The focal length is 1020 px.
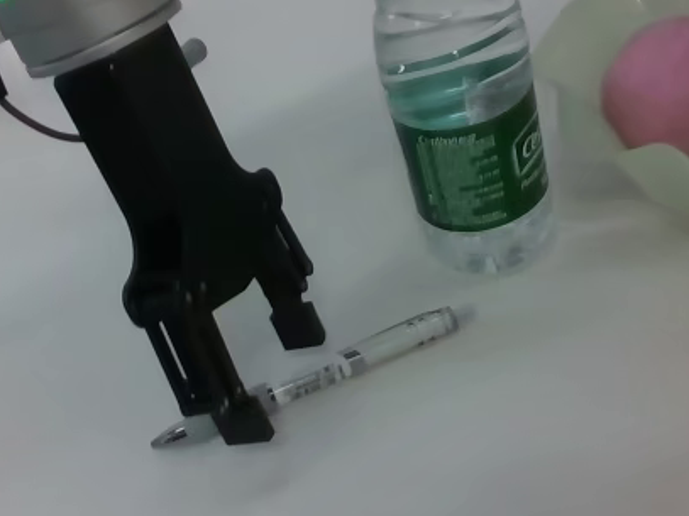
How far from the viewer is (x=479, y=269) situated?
1.512 feet

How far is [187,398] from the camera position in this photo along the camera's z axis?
15.27 inches

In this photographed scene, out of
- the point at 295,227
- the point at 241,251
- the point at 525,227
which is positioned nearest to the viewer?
the point at 241,251

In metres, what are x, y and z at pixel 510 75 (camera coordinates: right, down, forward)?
(0.064, -0.071, 0.404)

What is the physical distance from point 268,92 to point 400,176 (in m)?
0.145

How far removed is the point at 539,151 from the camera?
43.6 centimetres

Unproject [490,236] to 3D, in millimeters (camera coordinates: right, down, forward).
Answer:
(63, -9, 445)

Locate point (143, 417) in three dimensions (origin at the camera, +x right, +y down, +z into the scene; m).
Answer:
(-0.089, 0.071, 0.450)

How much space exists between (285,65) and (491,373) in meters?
0.316

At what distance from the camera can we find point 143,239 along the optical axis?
0.366 meters

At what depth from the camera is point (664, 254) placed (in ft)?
1.461

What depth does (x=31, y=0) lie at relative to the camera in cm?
32.5

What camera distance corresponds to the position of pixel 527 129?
1.384 ft

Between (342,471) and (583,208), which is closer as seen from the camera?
(342,471)

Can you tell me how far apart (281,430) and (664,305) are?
16.4 centimetres

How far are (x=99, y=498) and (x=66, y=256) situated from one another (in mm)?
182

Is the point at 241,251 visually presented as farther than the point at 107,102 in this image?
Yes

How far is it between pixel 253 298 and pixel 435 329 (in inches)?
4.00

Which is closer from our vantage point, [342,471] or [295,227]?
[342,471]

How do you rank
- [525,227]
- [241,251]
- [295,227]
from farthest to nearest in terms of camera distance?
[295,227] > [525,227] > [241,251]

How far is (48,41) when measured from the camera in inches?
13.03

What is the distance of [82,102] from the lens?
13.46 inches

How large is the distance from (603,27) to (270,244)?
0.217 meters
